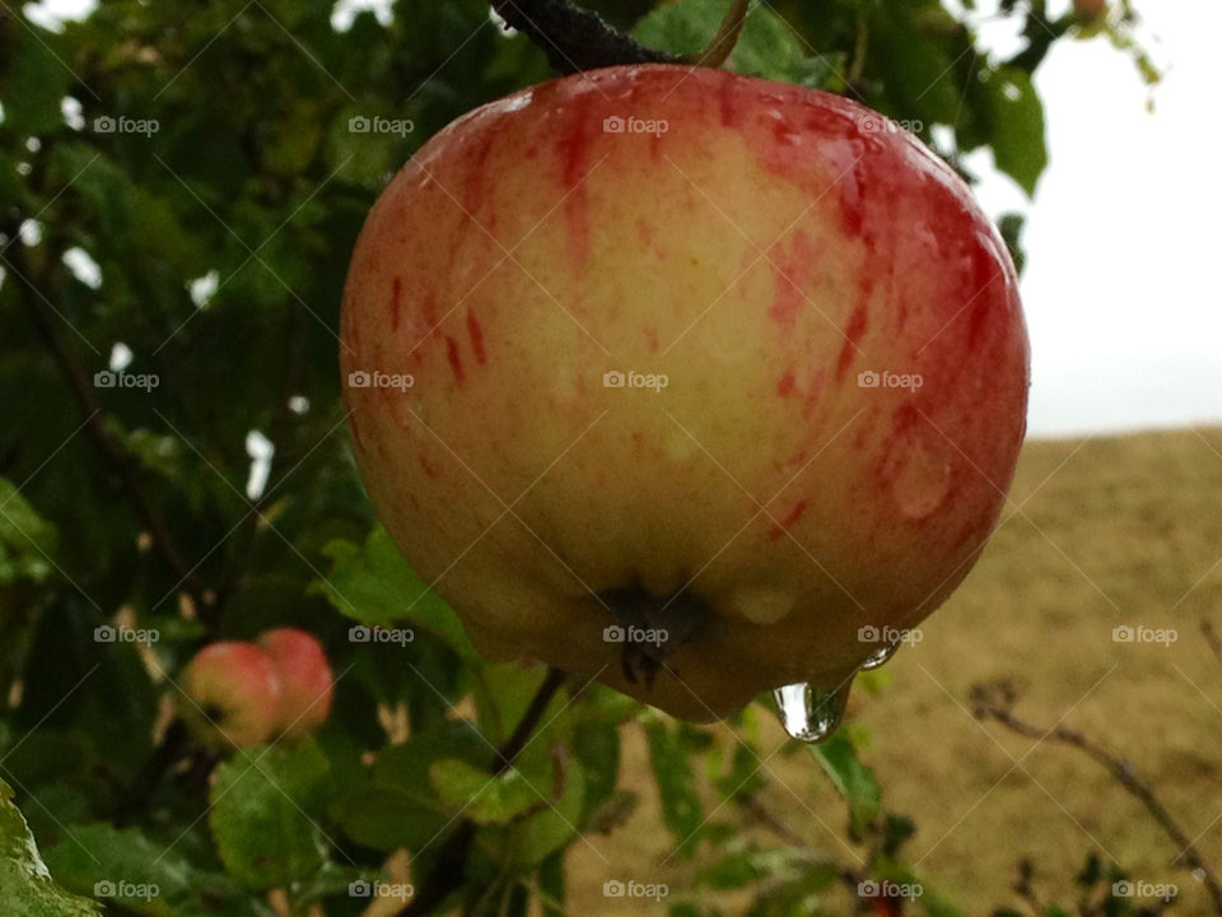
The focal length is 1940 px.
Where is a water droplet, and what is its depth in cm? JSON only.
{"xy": [811, 710], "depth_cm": 22.6}
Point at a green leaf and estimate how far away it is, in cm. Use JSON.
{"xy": [387, 590], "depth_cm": 25.4}
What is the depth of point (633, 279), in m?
0.179
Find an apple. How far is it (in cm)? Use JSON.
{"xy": [686, 381], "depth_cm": 17.8}
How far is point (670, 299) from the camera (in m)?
0.179
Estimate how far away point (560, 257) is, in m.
0.180
